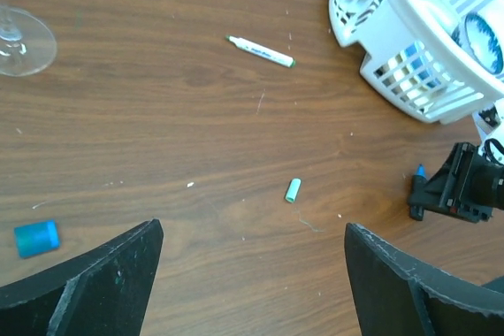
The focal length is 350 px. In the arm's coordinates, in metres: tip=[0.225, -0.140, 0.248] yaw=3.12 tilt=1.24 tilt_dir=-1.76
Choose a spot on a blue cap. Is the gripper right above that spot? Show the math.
Blue cap: pixel (36, 237)
Going straight down, the gripper lands at: (154, 273)
Offset right in the picture ≈ -0.108 m
Offset up in the picture ≈ 0.024 m
Picture right, in the arm's axes = (cos(yaw), sin(yaw)) = (cos(3.12), sin(3.12)) = (-1.000, 0.022)
Picture up, in the arm's axes = (-sin(yaw), cos(yaw)) = (-0.022, -1.000)
Move = offset right × picture right + offset up × picture up = -0.108 × (-1.000, 0.022) + 0.024 × (-0.022, -1.000) = (0.107, -0.026) m
Target = tip + move = (0.225, -0.140) + (0.107, -0.026) = (0.332, -0.166) m
Distance to move = √(0.107² + (-0.026)²) = 0.110 m
Lined up (within 0.02 m)? 0.110 ≥ 0.02, so no
